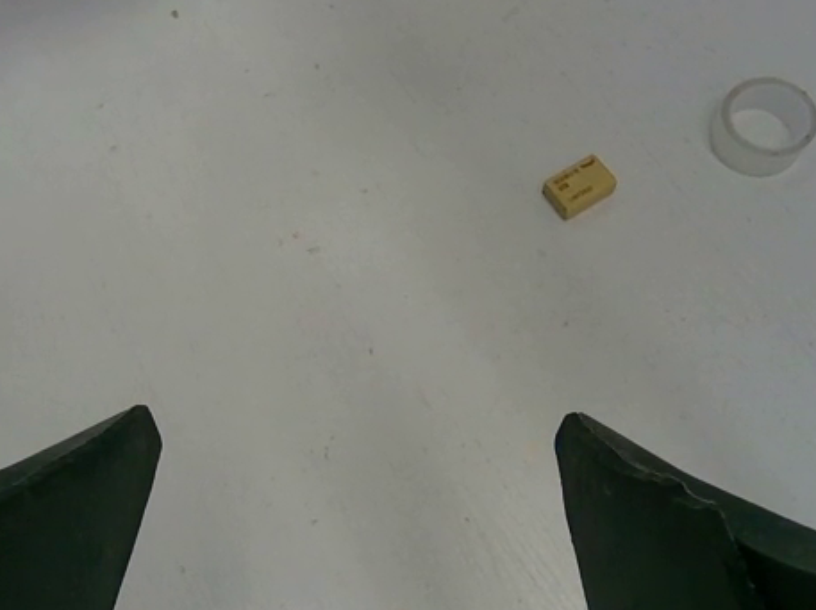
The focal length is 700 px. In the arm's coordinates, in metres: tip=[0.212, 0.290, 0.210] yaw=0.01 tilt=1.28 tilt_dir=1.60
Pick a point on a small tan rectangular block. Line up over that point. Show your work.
Small tan rectangular block: pixel (588, 181)
Where the gripper would land: (401, 544)
Offset right in the picture: about 0.100 m
Offset up in the picture: about 0.183 m
Picture right, in the arm's axes = (cos(yaw), sin(yaw)) = (cos(0.01), sin(0.01)) = (1.000, 0.010)
Picture up, in the arm's axes = (-sin(yaw), cos(yaw)) = (-0.010, 1.000)
Move = offset right * picture right + offset up * picture up = 0.100 * (1.000, 0.010) + 0.183 * (-0.010, 1.000) = (0.098, 0.184) m
Target = tip + move = (0.212, 0.290) + (0.098, 0.184) = (0.310, 0.474) m
Distance to move = sqrt(0.098^2 + 0.184^2) = 0.208 m
Already lined up (within 0.02 m)? 0.208 >= 0.02, so no
